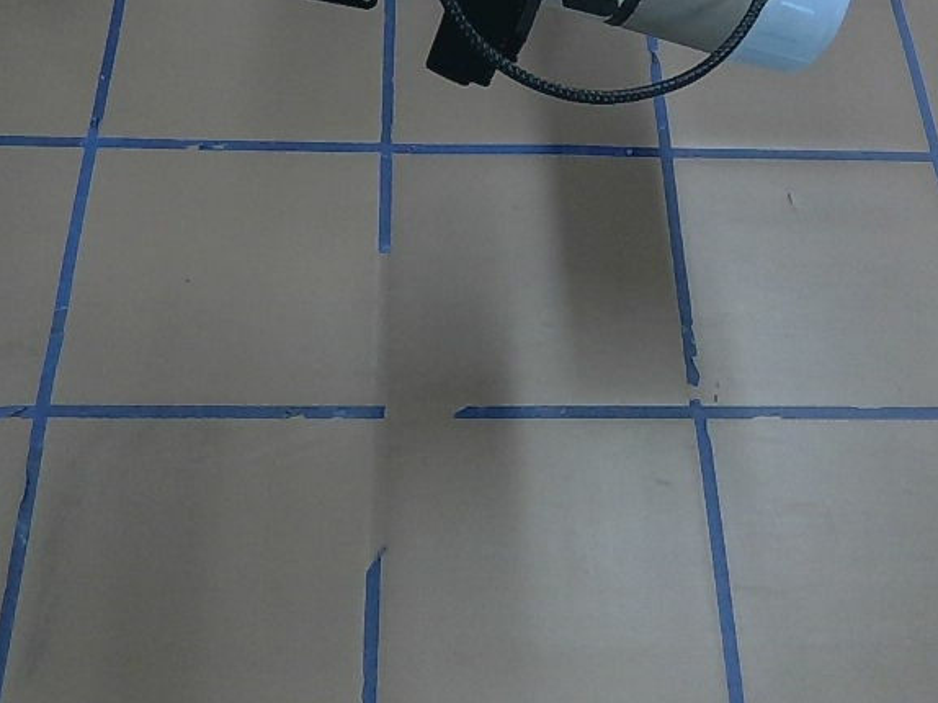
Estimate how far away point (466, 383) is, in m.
0.867
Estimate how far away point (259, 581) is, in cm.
78.8
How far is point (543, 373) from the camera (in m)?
0.871
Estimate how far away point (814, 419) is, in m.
0.867
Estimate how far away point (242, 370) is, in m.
0.865
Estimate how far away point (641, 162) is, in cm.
97.8
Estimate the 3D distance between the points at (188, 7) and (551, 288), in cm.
42.7
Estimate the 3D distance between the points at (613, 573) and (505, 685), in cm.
10.7
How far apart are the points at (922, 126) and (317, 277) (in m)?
0.544
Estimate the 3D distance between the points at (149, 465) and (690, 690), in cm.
41.0
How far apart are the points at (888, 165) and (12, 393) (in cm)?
73.6
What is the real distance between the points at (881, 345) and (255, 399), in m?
0.489
